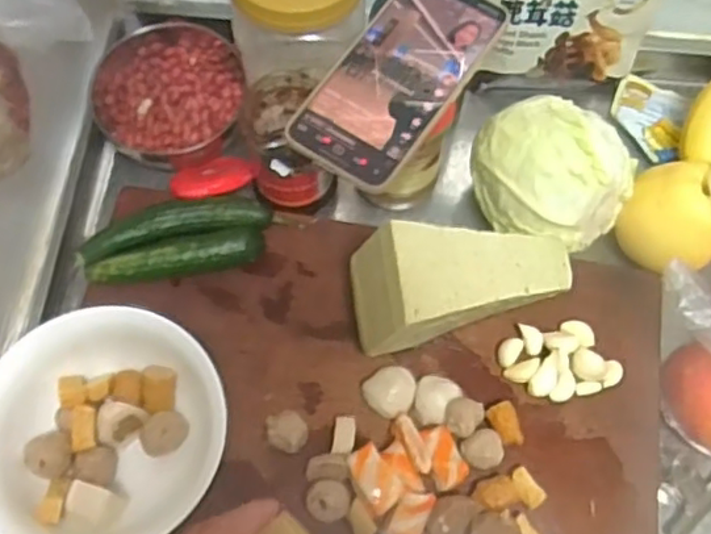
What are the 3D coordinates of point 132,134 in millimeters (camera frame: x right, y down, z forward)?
(-173, -103, 586)

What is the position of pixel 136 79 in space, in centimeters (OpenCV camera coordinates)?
(-17.5, -15.0, 60.2)

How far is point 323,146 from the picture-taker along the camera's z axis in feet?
1.536

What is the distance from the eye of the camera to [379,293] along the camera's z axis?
1.564 feet

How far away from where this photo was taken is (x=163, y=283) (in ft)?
1.810

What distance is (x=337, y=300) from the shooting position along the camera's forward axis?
1.779 feet

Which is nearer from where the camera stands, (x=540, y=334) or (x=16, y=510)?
(x=16, y=510)

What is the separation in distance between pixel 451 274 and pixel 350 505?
15.8 centimetres

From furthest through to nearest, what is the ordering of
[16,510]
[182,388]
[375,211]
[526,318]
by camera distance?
[375,211], [526,318], [182,388], [16,510]

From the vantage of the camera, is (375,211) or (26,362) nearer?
(26,362)

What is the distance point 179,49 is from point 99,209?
5.73 inches

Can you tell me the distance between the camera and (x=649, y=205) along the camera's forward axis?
0.522 m

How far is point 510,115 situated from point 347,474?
267 mm

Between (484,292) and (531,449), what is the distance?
0.117 metres

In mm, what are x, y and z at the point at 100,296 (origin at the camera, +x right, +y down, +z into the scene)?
(-182, 21, 543)

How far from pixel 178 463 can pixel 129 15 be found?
372 millimetres

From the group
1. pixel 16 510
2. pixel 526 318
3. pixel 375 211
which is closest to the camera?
pixel 16 510

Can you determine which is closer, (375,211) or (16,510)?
(16,510)

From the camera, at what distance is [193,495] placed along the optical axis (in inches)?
17.02

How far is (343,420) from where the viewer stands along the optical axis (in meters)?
0.502

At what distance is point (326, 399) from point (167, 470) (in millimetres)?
113

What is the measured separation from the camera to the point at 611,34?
23.29 inches

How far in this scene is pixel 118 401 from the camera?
482 millimetres
